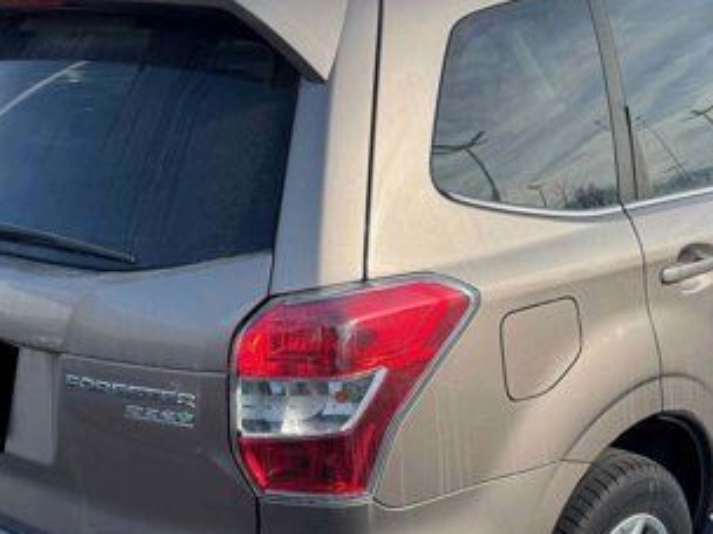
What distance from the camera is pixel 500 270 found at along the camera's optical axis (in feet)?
6.87

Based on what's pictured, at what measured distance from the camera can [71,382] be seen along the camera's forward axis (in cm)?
211

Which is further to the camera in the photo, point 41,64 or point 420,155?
point 41,64

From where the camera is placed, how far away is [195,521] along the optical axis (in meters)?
2.01

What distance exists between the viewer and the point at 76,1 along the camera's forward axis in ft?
7.87

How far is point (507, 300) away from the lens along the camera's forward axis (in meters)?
2.08

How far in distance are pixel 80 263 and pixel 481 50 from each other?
87cm

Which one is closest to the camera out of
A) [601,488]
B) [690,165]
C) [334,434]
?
[334,434]

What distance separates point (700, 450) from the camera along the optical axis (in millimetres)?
2730

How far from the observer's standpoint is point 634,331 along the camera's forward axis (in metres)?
2.36

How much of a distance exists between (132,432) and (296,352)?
14.2 inches

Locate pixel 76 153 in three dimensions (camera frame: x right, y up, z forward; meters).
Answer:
(-0.54, 0.22, 2.31)

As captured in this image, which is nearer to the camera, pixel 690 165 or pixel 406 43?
pixel 406 43

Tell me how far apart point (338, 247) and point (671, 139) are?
1.12 meters

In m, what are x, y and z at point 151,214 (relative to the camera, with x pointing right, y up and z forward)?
(-0.37, 0.09, 2.12)

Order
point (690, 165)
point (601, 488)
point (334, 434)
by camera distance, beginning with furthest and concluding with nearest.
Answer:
point (690, 165) > point (601, 488) > point (334, 434)

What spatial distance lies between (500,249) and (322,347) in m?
0.43

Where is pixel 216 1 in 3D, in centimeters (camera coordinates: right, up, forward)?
(-24, 47, 208)

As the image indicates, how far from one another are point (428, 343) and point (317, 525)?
0.35 m

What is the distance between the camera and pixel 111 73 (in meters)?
2.33

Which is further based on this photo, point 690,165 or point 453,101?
point 690,165

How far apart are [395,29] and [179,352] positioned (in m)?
0.71

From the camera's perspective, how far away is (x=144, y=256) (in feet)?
6.84
